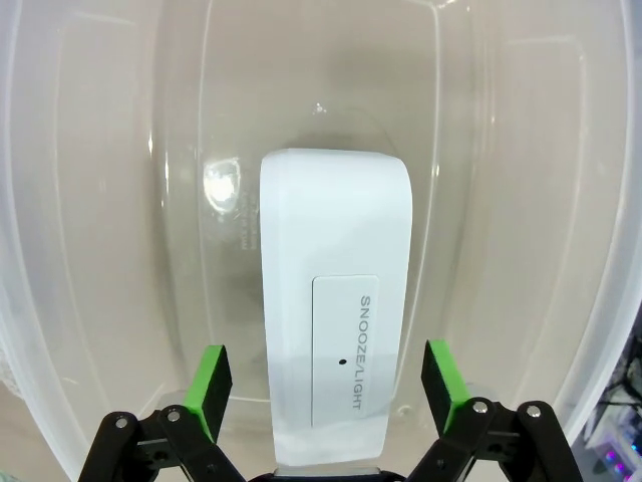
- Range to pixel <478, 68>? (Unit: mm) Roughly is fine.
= 153
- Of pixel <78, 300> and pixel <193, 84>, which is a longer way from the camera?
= pixel <78, 300>
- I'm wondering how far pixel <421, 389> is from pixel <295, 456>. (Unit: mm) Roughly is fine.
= 107
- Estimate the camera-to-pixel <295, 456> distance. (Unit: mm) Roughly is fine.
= 141
